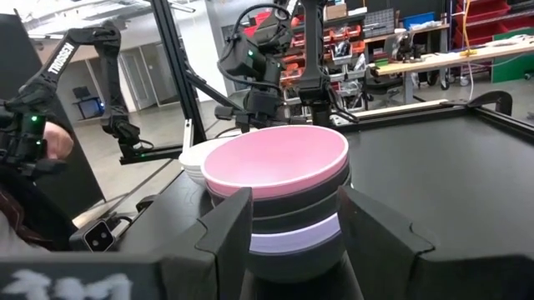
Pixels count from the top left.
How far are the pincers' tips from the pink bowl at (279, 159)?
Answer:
9.2 in
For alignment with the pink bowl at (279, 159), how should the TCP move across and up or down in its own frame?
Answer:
right by 0.1 in, down by 3.0 in
